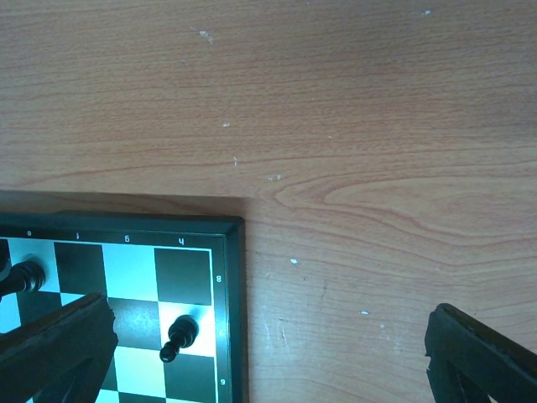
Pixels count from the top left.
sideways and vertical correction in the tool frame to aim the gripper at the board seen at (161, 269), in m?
The gripper should go 0.061 metres to the left and 0.039 metres down.
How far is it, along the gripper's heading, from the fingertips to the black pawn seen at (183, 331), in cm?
Roughly 5.8 centimetres ahead of the tips.
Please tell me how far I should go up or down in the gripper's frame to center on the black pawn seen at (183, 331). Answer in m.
Shift 0.070 metres down.
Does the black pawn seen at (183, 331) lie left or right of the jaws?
The answer is left.
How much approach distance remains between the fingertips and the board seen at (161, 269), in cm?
Roughly 7.3 centimetres ahead of the tips.
